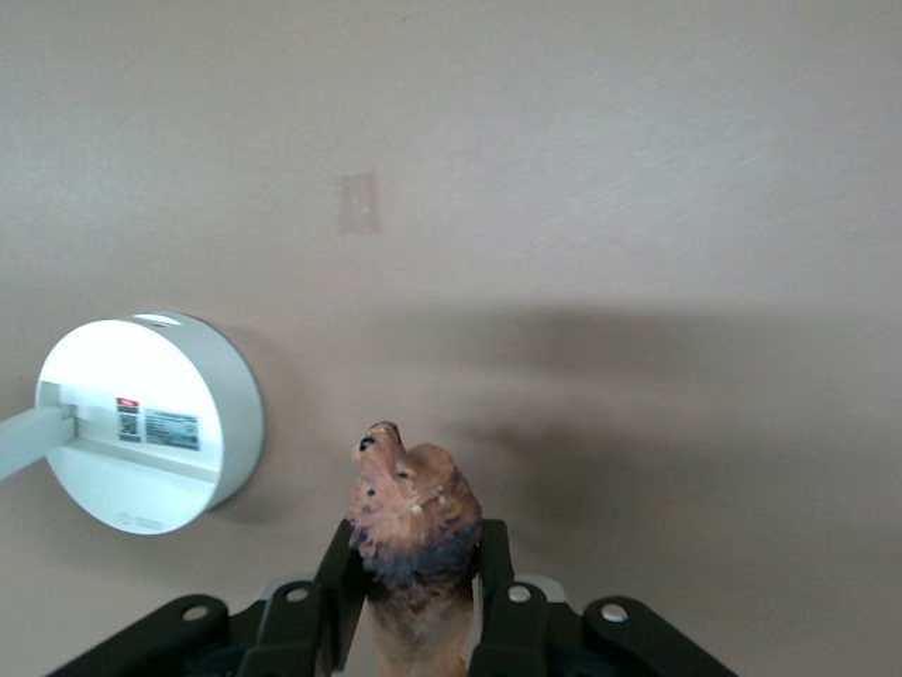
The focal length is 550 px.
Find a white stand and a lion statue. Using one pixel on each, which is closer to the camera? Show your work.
White stand: at (148, 421), depth ≈ 29.1 cm
Lion statue: at (415, 529), depth ≈ 12.9 cm
Compare the depths: 12.9 < 29.1
Closer: lion statue
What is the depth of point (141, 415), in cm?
29.2
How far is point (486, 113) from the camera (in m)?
0.247
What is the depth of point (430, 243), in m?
0.264
